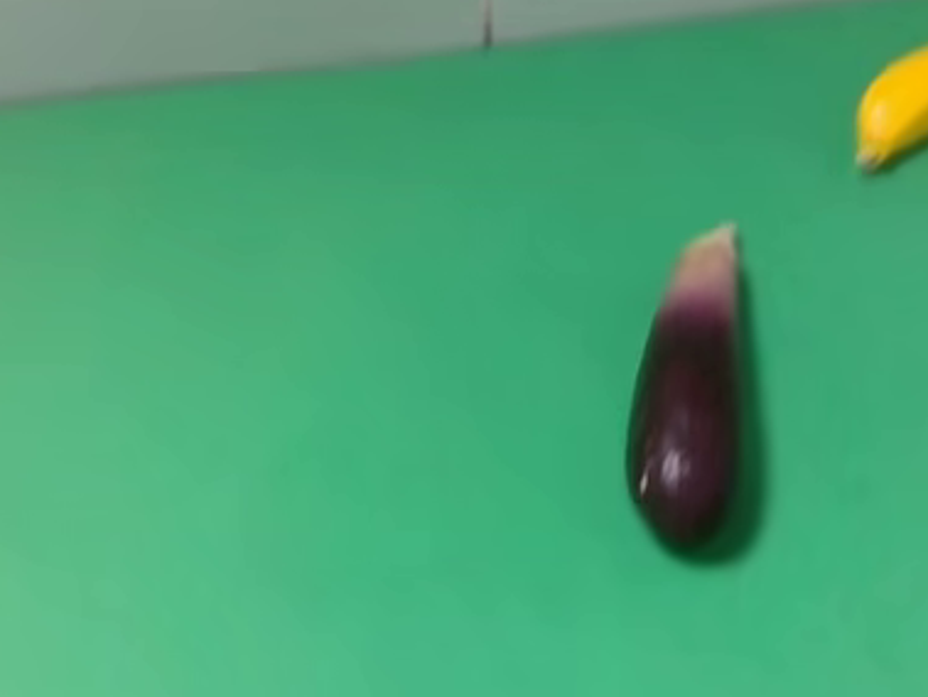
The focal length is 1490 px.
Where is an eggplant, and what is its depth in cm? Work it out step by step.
Position in the image: (688, 393)
Edges: (637, 383), (737, 389)
Size in the image = √((737 - 637)² + (389 - 383)²) = 100 px
Physical size ≈ 3.8 cm
Distance = focal length · physical size / size in the image = 1490 · 3.8 / 100 = 56.6 cm
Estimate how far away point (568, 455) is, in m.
0.581
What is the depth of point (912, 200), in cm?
66.9
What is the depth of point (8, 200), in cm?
64.7
